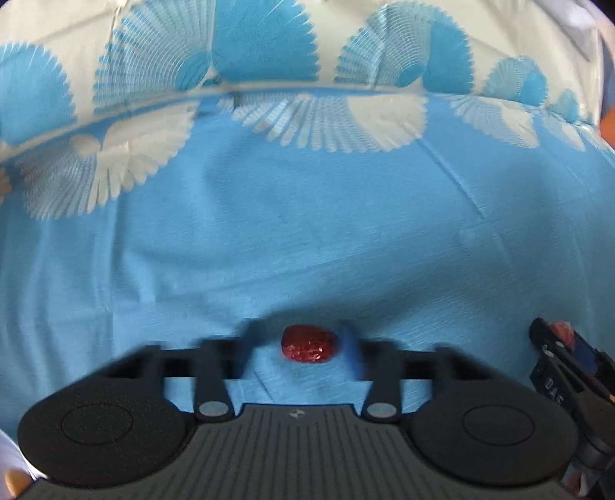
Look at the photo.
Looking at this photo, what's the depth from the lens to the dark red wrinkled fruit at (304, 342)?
14.7cm
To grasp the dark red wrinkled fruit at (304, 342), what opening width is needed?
2.0cm
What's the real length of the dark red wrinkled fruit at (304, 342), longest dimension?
3.0cm
